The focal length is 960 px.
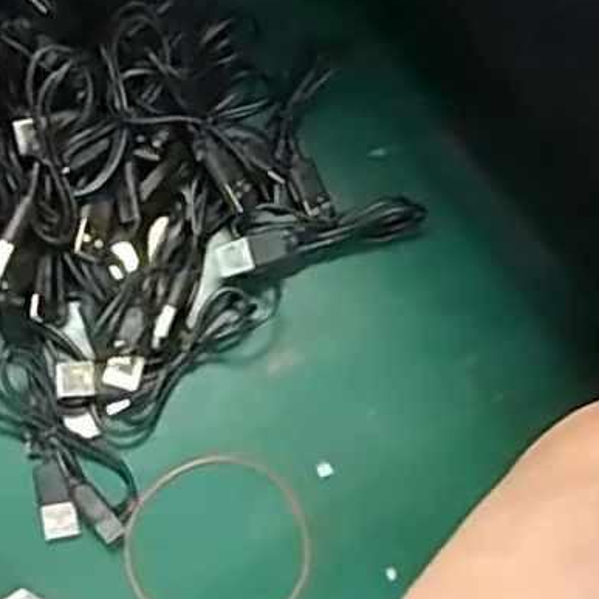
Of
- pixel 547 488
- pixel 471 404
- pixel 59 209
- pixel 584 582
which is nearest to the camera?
pixel 584 582

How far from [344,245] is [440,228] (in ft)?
0.139

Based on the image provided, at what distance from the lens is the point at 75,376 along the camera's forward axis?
341 mm

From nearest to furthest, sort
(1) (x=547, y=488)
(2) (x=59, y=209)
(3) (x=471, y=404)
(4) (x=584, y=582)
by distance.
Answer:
(4) (x=584, y=582)
(1) (x=547, y=488)
(2) (x=59, y=209)
(3) (x=471, y=404)

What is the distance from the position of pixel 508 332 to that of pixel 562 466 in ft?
0.399

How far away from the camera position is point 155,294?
13.75 inches

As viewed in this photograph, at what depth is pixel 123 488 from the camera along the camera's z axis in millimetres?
349

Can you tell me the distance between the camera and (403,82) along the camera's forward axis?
0.398m

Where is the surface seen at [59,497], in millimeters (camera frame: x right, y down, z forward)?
(-86, 71, 342)

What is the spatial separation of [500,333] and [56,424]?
0.576 ft

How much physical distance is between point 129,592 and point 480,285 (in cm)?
18.0

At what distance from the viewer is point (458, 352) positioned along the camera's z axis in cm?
38.8

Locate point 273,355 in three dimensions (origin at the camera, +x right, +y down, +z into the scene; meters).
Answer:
(-0.010, 0.021, 0.374)

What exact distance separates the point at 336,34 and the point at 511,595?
0.250 m

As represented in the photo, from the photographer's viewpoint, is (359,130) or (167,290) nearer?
(167,290)

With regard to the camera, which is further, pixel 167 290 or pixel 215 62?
pixel 215 62

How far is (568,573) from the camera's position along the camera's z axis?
224 mm

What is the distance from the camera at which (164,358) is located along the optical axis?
1.175 feet

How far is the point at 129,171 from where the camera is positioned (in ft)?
1.151

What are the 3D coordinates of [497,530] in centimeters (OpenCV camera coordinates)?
(4.8, 5.6, 24.1)

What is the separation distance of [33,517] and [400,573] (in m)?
0.135

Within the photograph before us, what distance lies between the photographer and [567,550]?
23.1 cm

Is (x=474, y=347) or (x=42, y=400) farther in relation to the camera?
(x=474, y=347)
